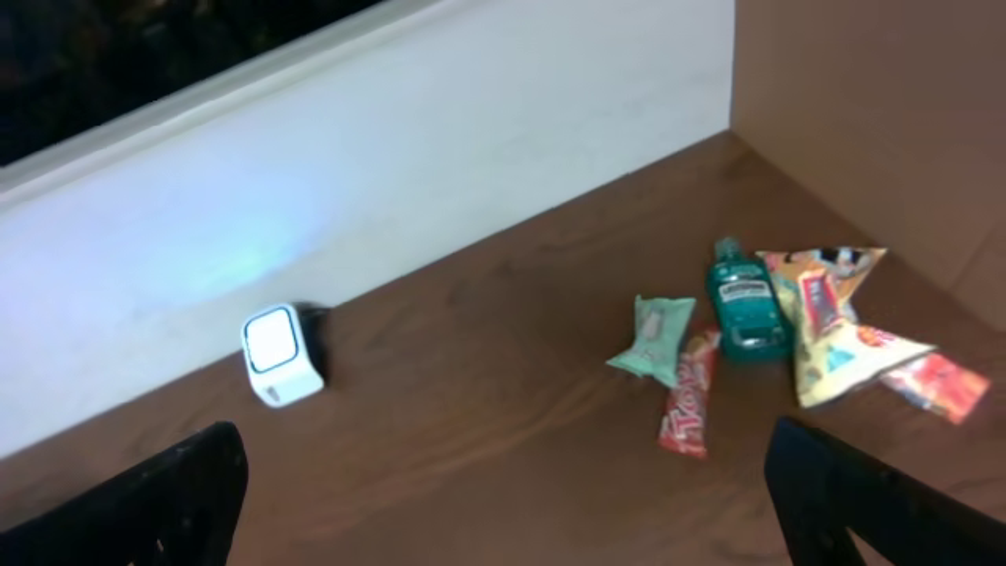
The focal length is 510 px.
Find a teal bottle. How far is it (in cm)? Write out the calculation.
Position in the image: (747, 312)
Endpoints: (714, 308), (775, 294)
Size in the image = √((775 - 714)² + (308 - 294)²) = 63 px
True size ≈ 7.4 cm
Depth = focal length · true size / size in the image = 510 · 7.4 / 63 = 59.9 cm
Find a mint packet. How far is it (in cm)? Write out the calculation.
Position in the image: (651, 340)
Endpoints: (639, 376), (668, 300)
Size in the image = √((668 - 639)² + (376 - 300)²) = 81 px
True size ≈ 10.8 cm
Depth = focal length · true size / size in the image = 510 · 10.8 / 81 = 68.0 cm
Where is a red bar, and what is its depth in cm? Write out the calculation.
Position in the image: (689, 412)
Endpoints: (681, 453), (695, 335)
Size in the image = √((695 - 681)² + (453 - 335)²) = 119 px
True size ≈ 14.5 cm
Depth = focal length · true size / size in the image = 510 · 14.5 / 119 = 62.1 cm
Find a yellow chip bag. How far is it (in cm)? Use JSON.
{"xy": [826, 321], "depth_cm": 55.2}
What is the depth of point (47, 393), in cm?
77.4
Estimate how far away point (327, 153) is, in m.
0.668
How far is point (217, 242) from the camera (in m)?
0.701
